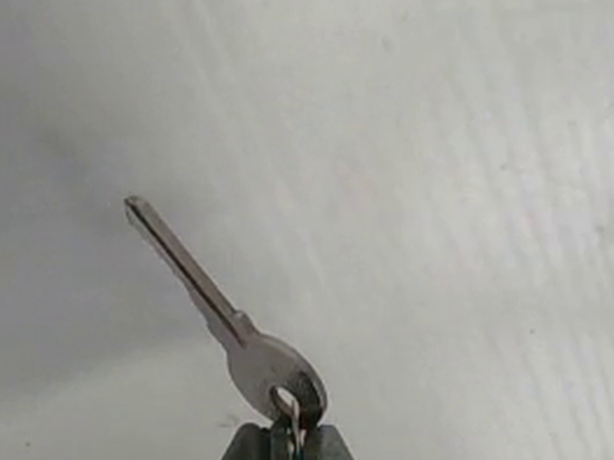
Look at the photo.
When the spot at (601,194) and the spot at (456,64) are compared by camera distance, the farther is the spot at (601,194).
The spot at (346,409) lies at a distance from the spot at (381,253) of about five centimetres.
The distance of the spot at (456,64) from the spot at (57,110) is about seven centimetres.
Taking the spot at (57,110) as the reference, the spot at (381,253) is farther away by three centimetres.
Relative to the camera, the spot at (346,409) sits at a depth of twenty-one centimetres.
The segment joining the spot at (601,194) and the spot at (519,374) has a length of five centimetres.
